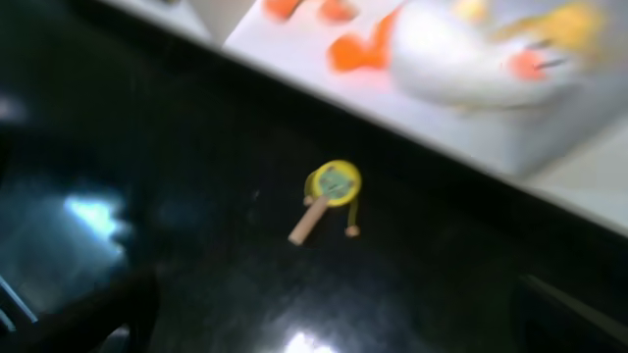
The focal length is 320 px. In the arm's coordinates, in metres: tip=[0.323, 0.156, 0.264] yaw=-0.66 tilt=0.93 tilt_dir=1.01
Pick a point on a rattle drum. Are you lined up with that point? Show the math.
Rattle drum: at (329, 191)
Going straight down, the gripper lands at: (363, 284)
Gap right in the picture ≈ -0.036 m
Gap up in the picture ≈ 0.100 m
Picture right, in the arm's axes = (cos(yaw), sin(yaw)) = (cos(-0.66), sin(-0.66)) = (0.790, -0.613)
Picture up, in the arm's axes = (-sin(yaw), cos(yaw)) = (0.613, 0.790)
Move = gap right × picture right + gap up × picture up = -0.036 × (0.790, -0.613) + 0.100 × (0.613, 0.790) = (0.033, 0.101) m
Target = tip + move = (0.323, 0.156) + (0.033, 0.101) = (0.356, 0.257) m
Length of the move = √(0.033² + 0.101²) = 0.106 m
Lined up (within 0.02 m)? 0.106 ≥ 0.02, so no
